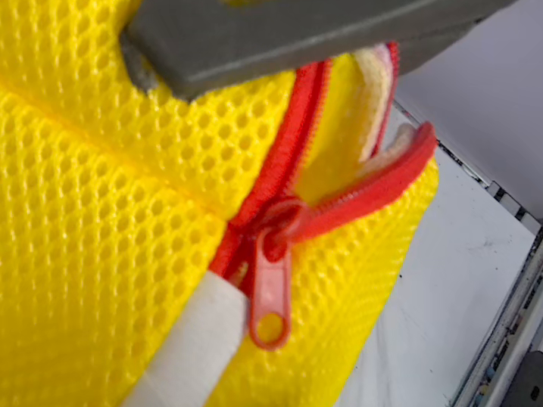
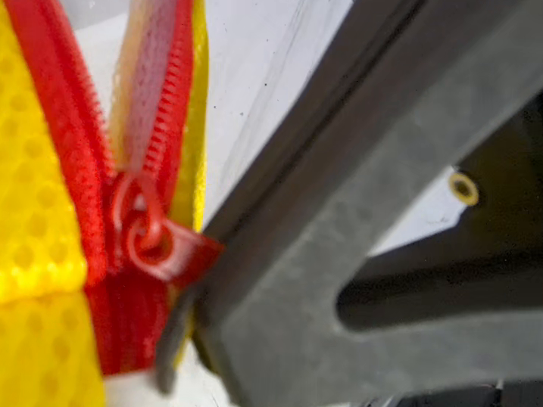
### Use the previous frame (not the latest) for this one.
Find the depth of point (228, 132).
9.3 centimeters

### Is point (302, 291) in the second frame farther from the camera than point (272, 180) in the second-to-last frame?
no

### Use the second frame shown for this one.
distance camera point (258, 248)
6.5 centimeters

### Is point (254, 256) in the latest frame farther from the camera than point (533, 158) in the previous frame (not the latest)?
no

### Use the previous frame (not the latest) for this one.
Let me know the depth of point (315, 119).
10.2 centimeters

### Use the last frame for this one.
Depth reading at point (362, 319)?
7.2 centimeters

